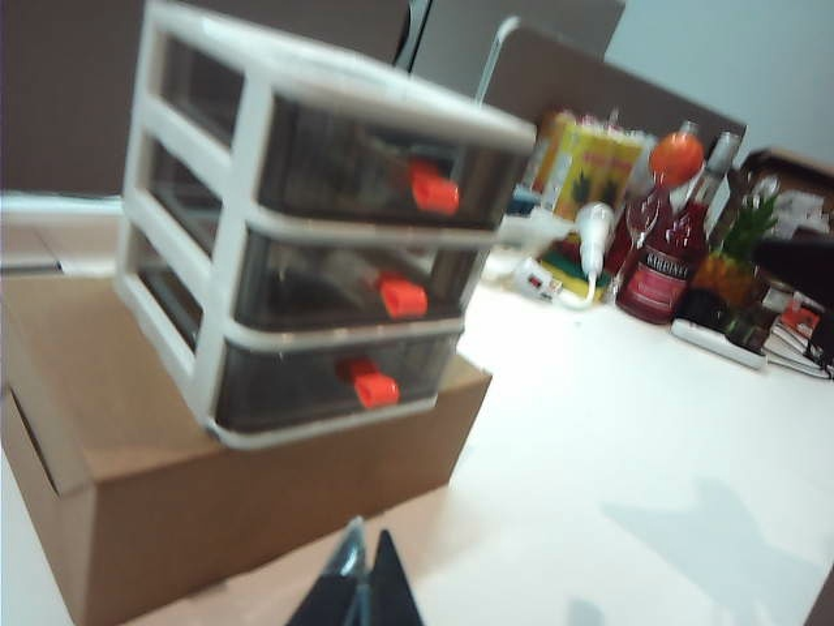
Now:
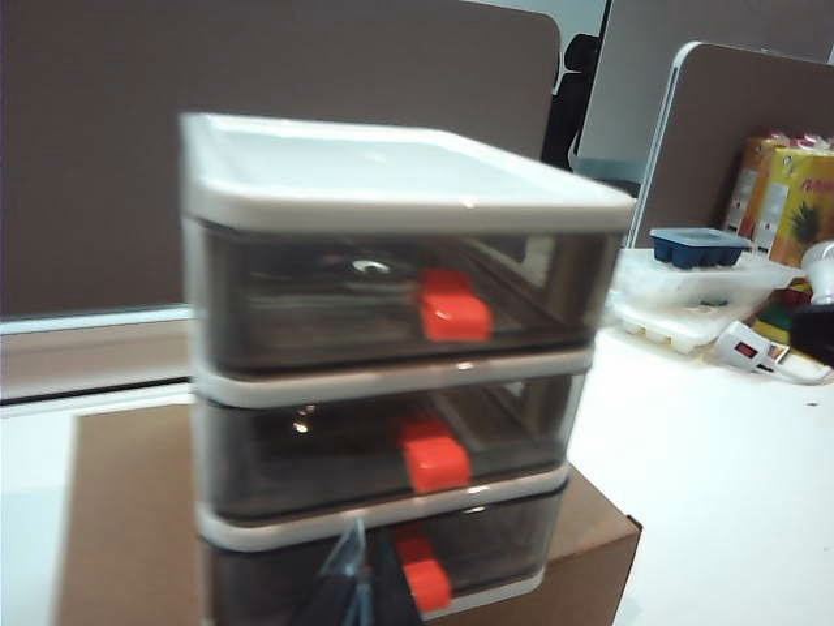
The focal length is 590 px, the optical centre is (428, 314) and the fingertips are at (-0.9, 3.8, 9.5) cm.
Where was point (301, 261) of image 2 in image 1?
[331, 136]
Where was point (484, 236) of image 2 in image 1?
[432, 142]
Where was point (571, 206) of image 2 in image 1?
[488, 128]
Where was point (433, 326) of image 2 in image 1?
[419, 196]
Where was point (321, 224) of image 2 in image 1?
[354, 111]
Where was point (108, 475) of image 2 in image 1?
[54, 326]
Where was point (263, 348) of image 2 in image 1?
[303, 196]
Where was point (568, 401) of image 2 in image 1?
[470, 273]
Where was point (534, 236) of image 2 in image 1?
[461, 147]
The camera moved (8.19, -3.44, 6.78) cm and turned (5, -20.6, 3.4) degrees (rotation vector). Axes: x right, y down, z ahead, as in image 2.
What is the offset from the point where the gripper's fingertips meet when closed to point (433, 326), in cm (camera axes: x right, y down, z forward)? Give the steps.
Same point in image 1: (419, 196)
Lens distortion: small
Corrected for the turn = (419, 196) rotated by (-5, 20.6, -3.4) degrees = (632, 238)
Shift in x = 632 - 433 = 199 px
Pixels from centre = 632 - 428 = 204 px
Depth = (focal length × move right - pixels from centre × move ahead) / shift = (590 × 8.19 - 204 × 6.78) / 199 = (4832.1 - 1383.12) / 199 = 3448.98 / 199 = 17.3 cm
Right of the camera = (x - centre x) × depth / focal length = (433 - 428) × 17.3 / 590 = 0.1 cm
Down from the camera = (y - centre y) × depth / focal length = (326 - 314) × 17.3 / 590 = 0.4 cm
Offset = (right, down, depth) - fingertips = (0.1, 0.4, 17.3) - (-0.9, 3.8, 9.5) = (1.0, -3.4, 7.8) cm
If I closed now, would that point be between the fingertips? no
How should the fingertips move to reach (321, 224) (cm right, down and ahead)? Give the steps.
Same point in image 1: (354, 111)
Lens distortion: small
Corrected for the turn = (354, 111) rotated by (-5, 20.6, -3.4) degrees = (558, 163)
Shift in x = 558 - 321 = 237 px
Pixels from centre = 558 - 428 = 130 px
Depth = (focal length × move right - pixels from centre × move ahead) / shift = (590 × 8.19 - 130 × 6.78) / 237 = (4832.1 - 881.4) / 237 = 3950.7 / 237 = 16.7 cm
Right of the camera = (x - centre x) × depth / focal length = (321 - 428) × 16.7 / 590 = -3.0 cm
Down from the camera = (y - centre y) × depth / focal length = (224 - 314) × 16.7 / 590 = -2.5 cm
Offset = (right, down, depth) - fingertips = (-3.0, -2.5, 16.7) - (-0.9, 3.8, 9.5) = (-2.1, -6.3, 7.2) cm
If I closed now, would that point be between the fingertips? no
